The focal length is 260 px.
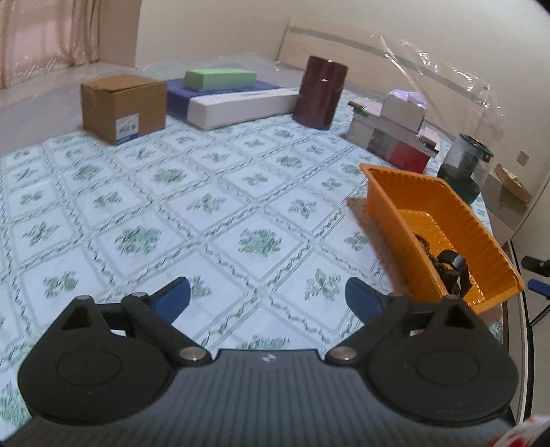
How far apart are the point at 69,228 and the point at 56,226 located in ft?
0.07

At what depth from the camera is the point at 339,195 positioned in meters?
0.39

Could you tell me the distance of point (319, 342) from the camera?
7.86 inches

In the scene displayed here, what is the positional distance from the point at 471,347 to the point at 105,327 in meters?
0.11

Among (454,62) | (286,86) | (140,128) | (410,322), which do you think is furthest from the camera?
(454,62)

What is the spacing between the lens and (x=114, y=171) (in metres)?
0.33

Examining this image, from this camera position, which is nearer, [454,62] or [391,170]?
[391,170]

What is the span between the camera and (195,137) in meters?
0.46

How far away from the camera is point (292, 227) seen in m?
0.31

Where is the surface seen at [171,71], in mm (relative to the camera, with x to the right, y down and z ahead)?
(-426, -641, 938)

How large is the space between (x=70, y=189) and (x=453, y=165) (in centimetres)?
72.3

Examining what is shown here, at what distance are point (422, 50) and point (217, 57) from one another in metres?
1.33

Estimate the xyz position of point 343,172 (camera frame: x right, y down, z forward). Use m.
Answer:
(0.141, -0.084, 0.459)

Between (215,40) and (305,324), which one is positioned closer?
(305,324)

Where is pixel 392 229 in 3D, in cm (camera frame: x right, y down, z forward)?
(15.7, 1.5, 29.8)

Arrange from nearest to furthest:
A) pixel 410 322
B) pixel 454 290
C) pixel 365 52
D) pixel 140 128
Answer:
pixel 410 322, pixel 454 290, pixel 140 128, pixel 365 52

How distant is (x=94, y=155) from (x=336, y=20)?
189.8cm

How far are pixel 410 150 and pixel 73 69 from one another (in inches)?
72.65

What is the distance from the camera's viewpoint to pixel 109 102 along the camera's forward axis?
0.34 m

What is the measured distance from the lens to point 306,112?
0.61 meters

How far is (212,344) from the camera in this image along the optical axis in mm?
181

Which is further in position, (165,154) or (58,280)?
(165,154)

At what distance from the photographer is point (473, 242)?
317mm
